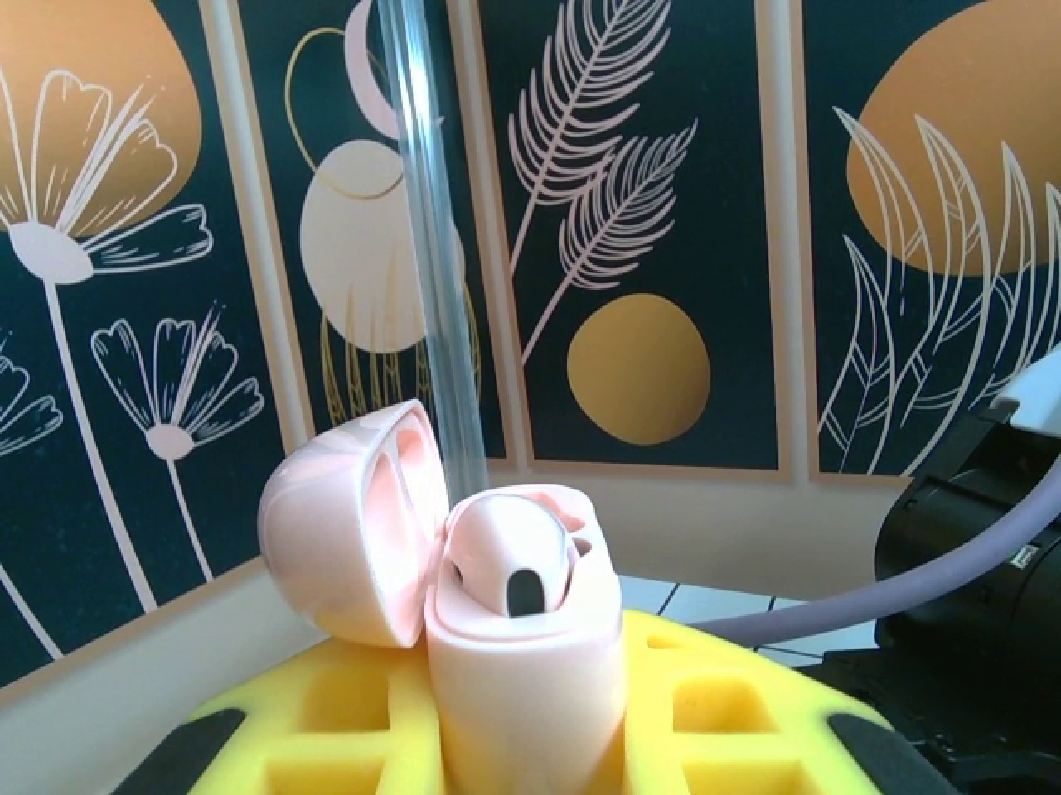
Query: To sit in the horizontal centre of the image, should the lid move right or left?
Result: Right.
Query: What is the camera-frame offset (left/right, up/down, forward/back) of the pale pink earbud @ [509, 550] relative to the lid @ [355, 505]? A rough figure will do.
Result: 16 mm to the right; 5 mm down; 0 mm forward.
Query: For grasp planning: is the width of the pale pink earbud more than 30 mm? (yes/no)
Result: No.
